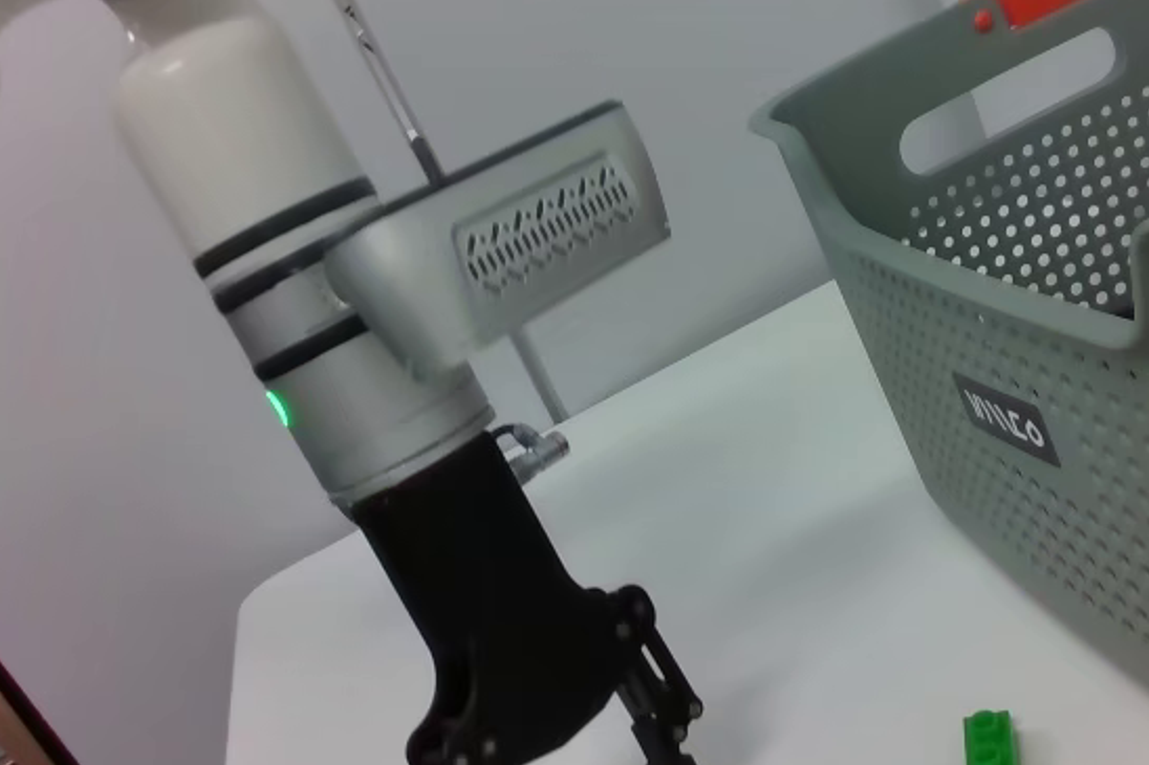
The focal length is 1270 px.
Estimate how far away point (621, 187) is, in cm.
39.7
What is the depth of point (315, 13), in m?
0.736
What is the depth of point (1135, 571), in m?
0.381
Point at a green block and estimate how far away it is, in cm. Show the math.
Location: (988, 732)
Endpoints: (966, 760), (1018, 753)
Size in pixels = √((1018 − 966)² + (760 − 753)²) = 52 px
Physical size ≈ 1.7 cm
Depth = focal length × physical size ÷ size in pixels = 1270 × 1.7 ÷ 52 = 41.5 cm
